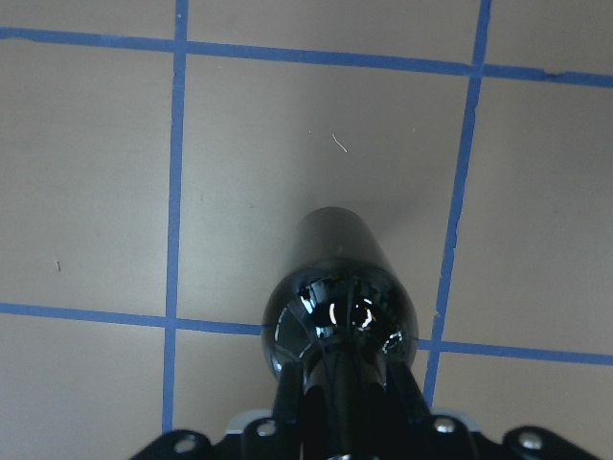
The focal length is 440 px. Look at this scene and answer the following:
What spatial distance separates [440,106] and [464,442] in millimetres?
307

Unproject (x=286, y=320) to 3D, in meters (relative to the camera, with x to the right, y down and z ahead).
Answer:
(-0.010, 0.040, 0.194)

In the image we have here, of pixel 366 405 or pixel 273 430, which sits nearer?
pixel 273 430

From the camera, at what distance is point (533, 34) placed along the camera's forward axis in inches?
13.87

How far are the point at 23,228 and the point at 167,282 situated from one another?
0.135 meters

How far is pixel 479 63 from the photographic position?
1.172 feet

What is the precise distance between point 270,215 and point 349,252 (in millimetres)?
168

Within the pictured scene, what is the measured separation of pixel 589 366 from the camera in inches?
15.80

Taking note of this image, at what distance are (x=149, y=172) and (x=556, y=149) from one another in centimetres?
34.2

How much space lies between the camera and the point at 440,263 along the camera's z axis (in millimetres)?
387

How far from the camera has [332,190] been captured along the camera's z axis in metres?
0.378

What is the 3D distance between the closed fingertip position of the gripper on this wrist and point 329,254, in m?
0.077

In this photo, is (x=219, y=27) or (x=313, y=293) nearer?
(x=313, y=293)

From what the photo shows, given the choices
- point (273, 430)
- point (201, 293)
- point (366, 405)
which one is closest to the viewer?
point (273, 430)

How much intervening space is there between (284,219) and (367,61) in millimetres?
147

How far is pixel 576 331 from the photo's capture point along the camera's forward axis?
395mm

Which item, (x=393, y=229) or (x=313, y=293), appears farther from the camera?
(x=393, y=229)

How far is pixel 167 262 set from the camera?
393 millimetres

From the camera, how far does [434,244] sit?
15.14 inches

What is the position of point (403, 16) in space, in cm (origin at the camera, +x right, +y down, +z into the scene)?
(7.4, -16.9, 35.2)

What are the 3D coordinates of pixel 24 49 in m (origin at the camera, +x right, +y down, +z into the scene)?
(-0.236, -0.148, 0.364)

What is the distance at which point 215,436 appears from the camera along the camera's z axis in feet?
1.387

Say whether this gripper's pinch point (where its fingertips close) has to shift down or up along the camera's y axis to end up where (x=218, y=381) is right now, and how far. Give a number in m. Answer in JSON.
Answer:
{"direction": "down", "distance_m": 0.084}

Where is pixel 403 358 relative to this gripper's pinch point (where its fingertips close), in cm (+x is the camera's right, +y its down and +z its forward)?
(2.9, -0.1, 3.5)

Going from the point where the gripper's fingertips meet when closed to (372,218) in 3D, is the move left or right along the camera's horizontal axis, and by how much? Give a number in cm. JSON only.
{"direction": "right", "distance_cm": 4.1}

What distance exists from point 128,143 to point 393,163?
0.735 ft

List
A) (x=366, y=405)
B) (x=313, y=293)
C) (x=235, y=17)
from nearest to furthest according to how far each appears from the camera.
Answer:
1. (x=366, y=405)
2. (x=313, y=293)
3. (x=235, y=17)
